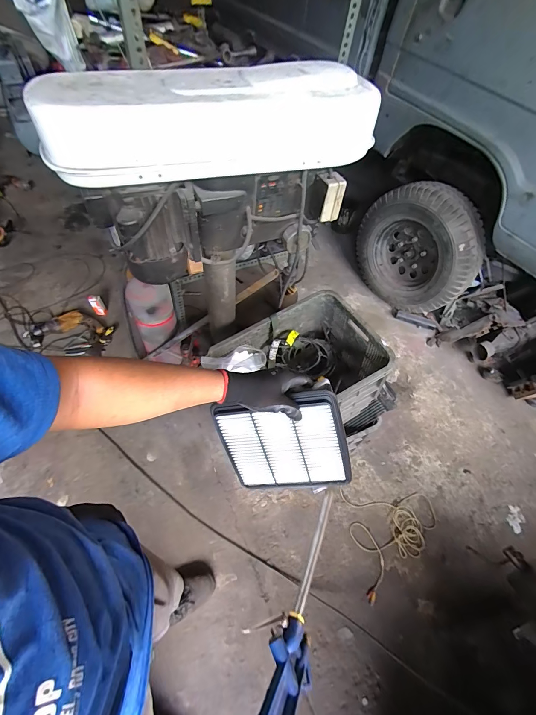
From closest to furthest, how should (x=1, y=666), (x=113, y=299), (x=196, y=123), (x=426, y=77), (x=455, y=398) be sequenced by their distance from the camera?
(x=1, y=666), (x=196, y=123), (x=426, y=77), (x=455, y=398), (x=113, y=299)

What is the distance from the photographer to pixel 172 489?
1.275 meters

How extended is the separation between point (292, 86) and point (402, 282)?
151.6 centimetres

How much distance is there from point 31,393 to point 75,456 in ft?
4.118

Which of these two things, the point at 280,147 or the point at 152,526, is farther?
the point at 152,526

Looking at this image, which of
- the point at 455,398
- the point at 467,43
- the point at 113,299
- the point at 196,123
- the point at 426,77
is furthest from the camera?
the point at 113,299

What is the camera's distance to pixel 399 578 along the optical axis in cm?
116.2

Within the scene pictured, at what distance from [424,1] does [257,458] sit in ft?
5.934

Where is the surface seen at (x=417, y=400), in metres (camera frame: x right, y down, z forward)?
(0.772, 0.221, 1.605)

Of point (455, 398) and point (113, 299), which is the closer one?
point (455, 398)

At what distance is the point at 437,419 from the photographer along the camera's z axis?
1.555 m

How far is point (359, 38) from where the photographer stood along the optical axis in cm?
144.0

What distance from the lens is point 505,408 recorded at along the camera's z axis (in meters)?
1.595

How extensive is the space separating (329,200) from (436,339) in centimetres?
136.3

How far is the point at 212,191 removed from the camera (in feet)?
2.264

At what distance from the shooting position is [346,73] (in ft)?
2.050

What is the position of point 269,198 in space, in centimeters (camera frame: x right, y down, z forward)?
(0.5, -38.8, 76.0)

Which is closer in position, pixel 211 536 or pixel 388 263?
pixel 211 536

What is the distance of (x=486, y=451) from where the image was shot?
4.819ft

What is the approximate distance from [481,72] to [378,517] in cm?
171.9

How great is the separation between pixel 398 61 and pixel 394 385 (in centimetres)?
146.0

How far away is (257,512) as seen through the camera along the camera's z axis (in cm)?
124.9

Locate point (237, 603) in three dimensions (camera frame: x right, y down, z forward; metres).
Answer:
(-0.106, 0.859, 1.086)
